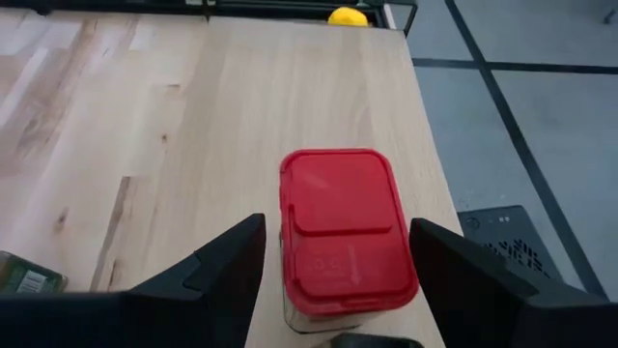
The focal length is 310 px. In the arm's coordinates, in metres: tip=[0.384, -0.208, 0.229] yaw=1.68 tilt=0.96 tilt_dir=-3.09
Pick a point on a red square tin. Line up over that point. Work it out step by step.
Red square tin: at (344, 227)
Spot straight below the gripper: (339, 233)
Error right in the picture: about 0.001 m
Error up in the picture: about 0.003 m
Picture right, in the arm's axes = (cos(yaw), sin(yaw)) = (cos(1.68), sin(1.68)) = (-0.109, 0.994)
Picture up, in the arm's axes = (-sin(yaw), cos(yaw)) = (-0.994, -0.109)
Move = error right * picture right + error up * picture up = 0.001 * (-0.109, 0.994) + 0.003 * (-0.994, -0.109) = (-0.003, 0.001) m
New position = tip + move = (0.384, -0.208) + (-0.003, 0.001) = (0.381, -0.207) m
Distance to move = sqrt((-0.003)^2 + 0.001^2) = 0.003 m
Lined up before moving (within 0.02 m)? 0.003 < 0.02, so yes
